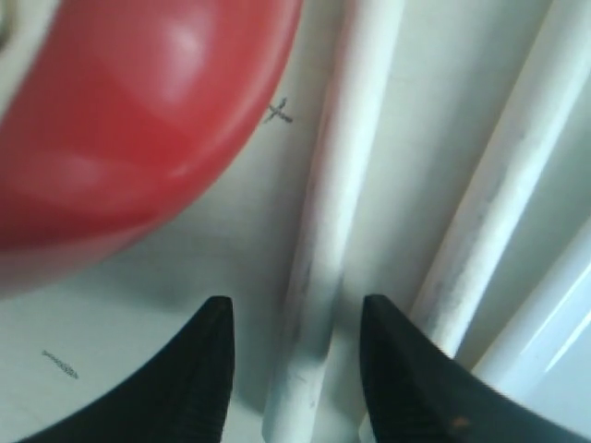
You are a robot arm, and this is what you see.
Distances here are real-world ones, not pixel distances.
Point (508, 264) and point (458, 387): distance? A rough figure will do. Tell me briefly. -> Straight line: 0.06 metres.
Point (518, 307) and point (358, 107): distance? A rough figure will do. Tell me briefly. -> Straight line: 0.07 metres.
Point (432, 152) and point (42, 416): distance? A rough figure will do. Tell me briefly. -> Straight line: 0.15 metres.
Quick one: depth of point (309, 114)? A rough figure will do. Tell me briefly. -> About 0.12 metres.
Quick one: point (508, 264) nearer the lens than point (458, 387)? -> No
